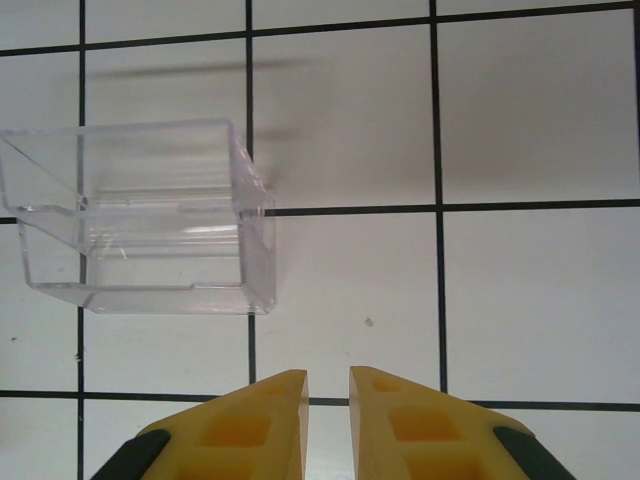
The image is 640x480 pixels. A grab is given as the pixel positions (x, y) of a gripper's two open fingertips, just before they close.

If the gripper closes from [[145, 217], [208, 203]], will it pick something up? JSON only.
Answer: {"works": false, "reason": "misses"}

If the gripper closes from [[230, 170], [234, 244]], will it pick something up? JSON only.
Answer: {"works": false, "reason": "too_narrow"}

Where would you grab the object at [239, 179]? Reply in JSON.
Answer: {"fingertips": [[163, 234], [232, 356]]}

